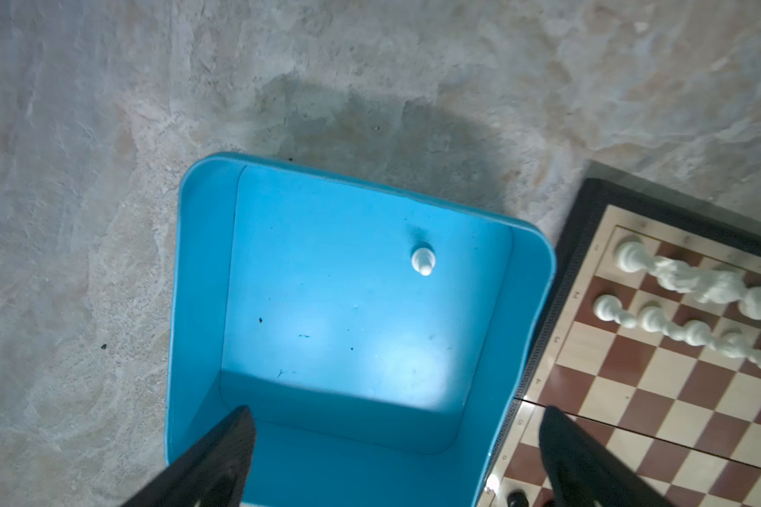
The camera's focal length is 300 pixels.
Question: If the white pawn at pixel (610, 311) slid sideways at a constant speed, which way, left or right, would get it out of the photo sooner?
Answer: right

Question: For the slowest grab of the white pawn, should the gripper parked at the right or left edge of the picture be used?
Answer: left

